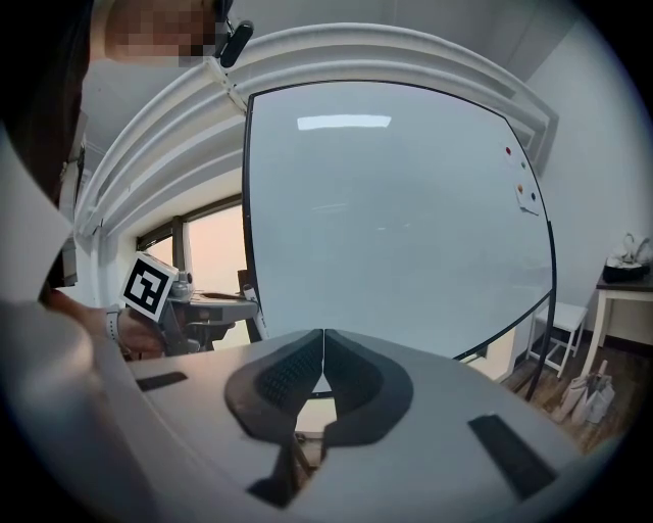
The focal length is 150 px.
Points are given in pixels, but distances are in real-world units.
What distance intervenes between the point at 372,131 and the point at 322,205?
255 mm

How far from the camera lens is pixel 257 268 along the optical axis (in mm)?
312

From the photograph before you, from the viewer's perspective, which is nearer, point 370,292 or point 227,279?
point 370,292

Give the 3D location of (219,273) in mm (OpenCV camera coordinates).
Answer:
(-902, 131, 1142)

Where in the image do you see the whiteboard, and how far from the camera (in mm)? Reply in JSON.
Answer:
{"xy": [399, 224], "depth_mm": 317}

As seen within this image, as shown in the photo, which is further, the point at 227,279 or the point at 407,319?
the point at 227,279

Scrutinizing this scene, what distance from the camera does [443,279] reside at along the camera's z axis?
311 mm

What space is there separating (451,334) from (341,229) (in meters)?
0.381

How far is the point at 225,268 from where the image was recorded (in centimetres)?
114.1

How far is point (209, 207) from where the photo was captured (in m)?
1.112

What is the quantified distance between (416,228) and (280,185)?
32.3cm

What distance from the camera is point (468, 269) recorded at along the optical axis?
1.019 ft

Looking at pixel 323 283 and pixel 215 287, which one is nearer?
pixel 323 283

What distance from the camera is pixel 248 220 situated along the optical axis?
317mm

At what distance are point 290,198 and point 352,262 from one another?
0.628ft

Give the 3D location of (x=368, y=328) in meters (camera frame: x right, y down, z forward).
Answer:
(0.089, 0.152, 0.307)

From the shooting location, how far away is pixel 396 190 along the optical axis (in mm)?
320

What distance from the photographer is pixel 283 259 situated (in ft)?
1.029
